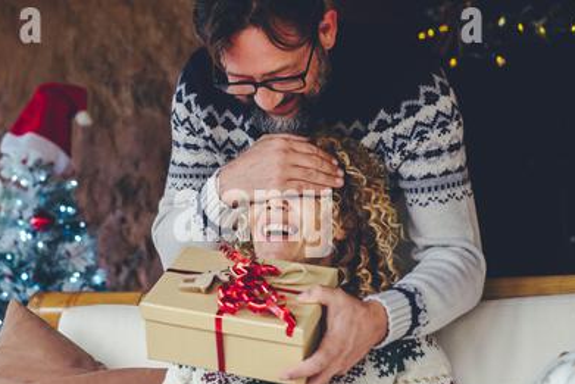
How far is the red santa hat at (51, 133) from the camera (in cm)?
223.6
